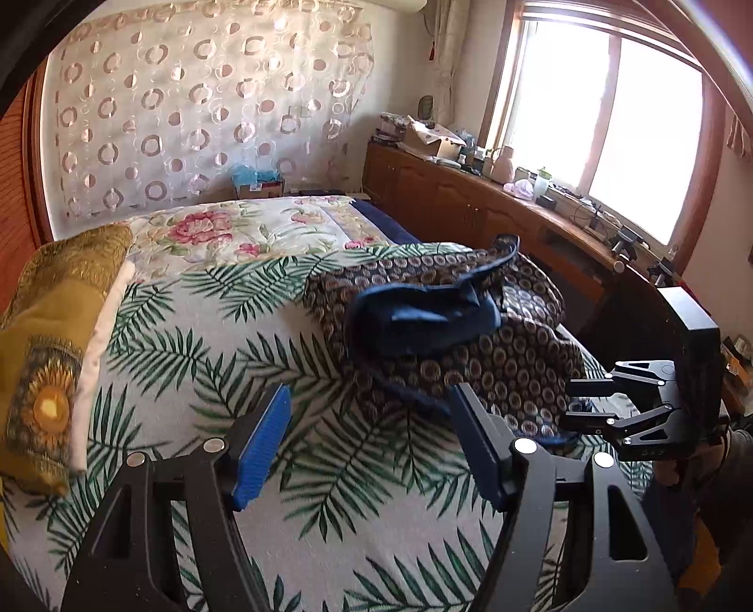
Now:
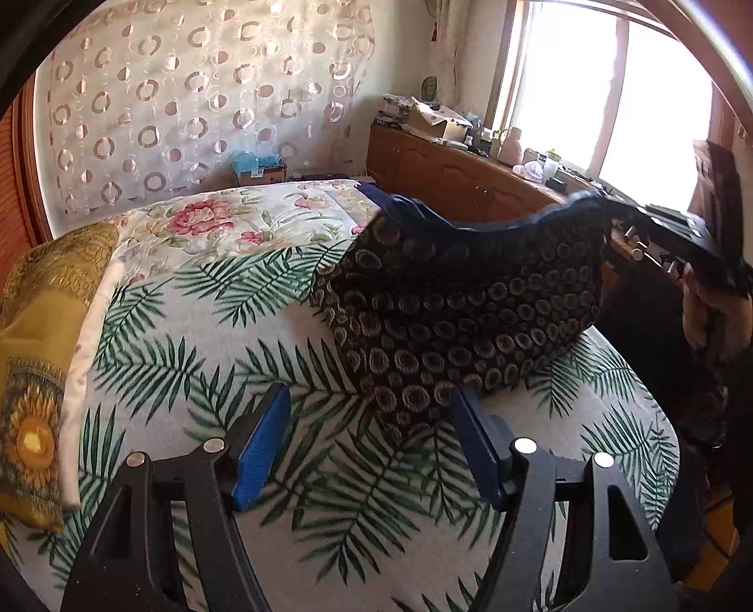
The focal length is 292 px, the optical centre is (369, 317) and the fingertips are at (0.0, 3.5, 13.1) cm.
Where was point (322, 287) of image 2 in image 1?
[313, 291]
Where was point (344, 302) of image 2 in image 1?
[332, 303]
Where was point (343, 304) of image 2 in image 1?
[331, 304]
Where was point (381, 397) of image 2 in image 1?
[360, 380]
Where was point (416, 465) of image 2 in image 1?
[390, 440]
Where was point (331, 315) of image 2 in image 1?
[320, 314]
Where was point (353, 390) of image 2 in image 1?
[337, 376]
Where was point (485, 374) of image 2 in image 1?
[465, 370]
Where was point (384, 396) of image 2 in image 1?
[363, 379]
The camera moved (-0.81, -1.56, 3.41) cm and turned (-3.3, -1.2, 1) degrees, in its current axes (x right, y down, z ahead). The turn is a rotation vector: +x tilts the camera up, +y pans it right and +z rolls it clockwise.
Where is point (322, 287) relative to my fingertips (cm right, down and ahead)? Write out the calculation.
In image 1: (313, 291)
Lens distortion: too large to triangulate
Estimated depth ≈ 24.1 cm
Right of the camera = (x - centre x) × depth / focal length = (322 - 369) × 24.1 / 292 = -3.9 cm
Down from the camera = (y - centre y) × depth / focal length = (287 - 317) × 24.1 / 292 = -2.5 cm
From the fingertips = (right, down, depth) - fingertips = (-3.9, -2.5, 24.1) - (0.0, 3.5, 13.1) = (-3.9, -6.0, 11.0) cm
Between the fingers? no
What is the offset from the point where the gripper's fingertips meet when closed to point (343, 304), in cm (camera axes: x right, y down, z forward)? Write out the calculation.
In image 1: (331, 304)
Lens distortion: small
With the camera's turn undone = (331, 304) rotated by (3.3, 1.2, -1) degrees = (337, 288)
Disparity in y = 288 - 304 = -16 px
Pixels from centre = 288 - 317 = -29 px
Depth = (focal length × move down - pixels from centre × move ahead) / disparity = (292 × (-1.56) - (-29) × 3.41) / (-16) = (-455.52 - (-98.89)) / (-16) = -356.63 / (-16) = 22.3 cm
Right of the camera = (x - centre x) × depth / focal length = (343 - 369) × 22.3 / 292 = -2.0 cm
Down from the camera = (y - centre y) × depth / focal length = (304 - 317) × 22.3 / 292 = -1.0 cm
From the fingertips = (right, down, depth) - fingertips = (-2.0, -1.0, 22.3) - (0.0, 3.5, 13.1) = (-2.0, -4.5, 9.2) cm
Between the fingers? no
